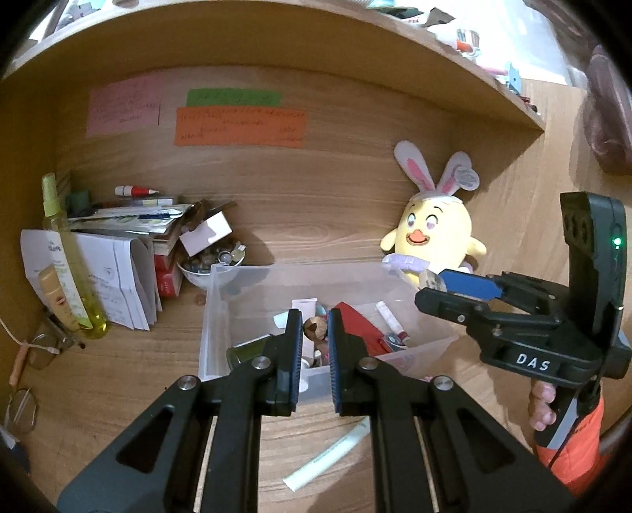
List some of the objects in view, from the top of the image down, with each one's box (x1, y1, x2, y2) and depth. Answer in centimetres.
- orange sticky note: [175, 106, 307, 148]; 30.3 cm
- yellow plush toy: [380, 141, 487, 286]; 36.7 cm
- red white marker: [115, 185, 159, 197]; 29.2 cm
- white small box: [179, 212, 232, 256]; 31.4 cm
- folded white paper: [21, 230, 157, 330]; 20.8 cm
- white bowl: [177, 255, 245, 290]; 31.1 cm
- clear plastic bin: [199, 262, 457, 400]; 31.5 cm
- red white marker: [376, 301, 410, 345]; 32.0 cm
- red pouch: [335, 302, 392, 356]; 30.1 cm

